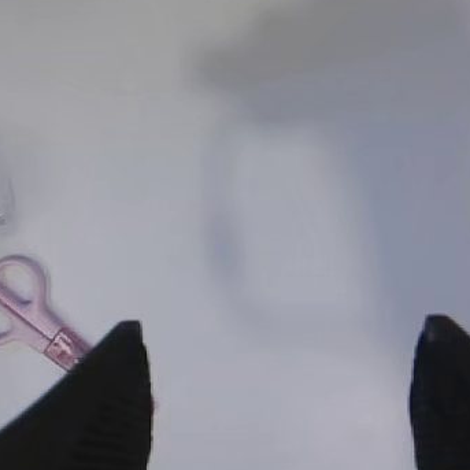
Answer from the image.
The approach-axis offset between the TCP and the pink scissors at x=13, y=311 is 9.2in.
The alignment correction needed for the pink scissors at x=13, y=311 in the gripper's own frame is 5.9in to the left and 5.9in down.
